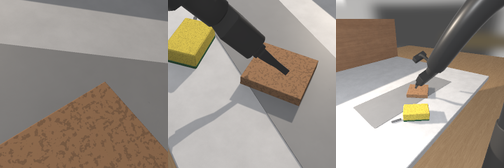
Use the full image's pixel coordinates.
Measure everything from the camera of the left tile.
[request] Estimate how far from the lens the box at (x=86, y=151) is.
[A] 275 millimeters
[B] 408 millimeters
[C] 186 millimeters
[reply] [C] 186 millimeters
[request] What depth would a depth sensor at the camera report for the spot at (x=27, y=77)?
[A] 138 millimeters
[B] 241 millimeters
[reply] [B] 241 millimeters
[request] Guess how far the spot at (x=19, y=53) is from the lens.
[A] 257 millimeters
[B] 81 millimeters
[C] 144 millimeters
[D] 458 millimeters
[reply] [A] 257 millimeters
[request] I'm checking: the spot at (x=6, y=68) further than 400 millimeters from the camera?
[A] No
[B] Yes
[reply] [A] No
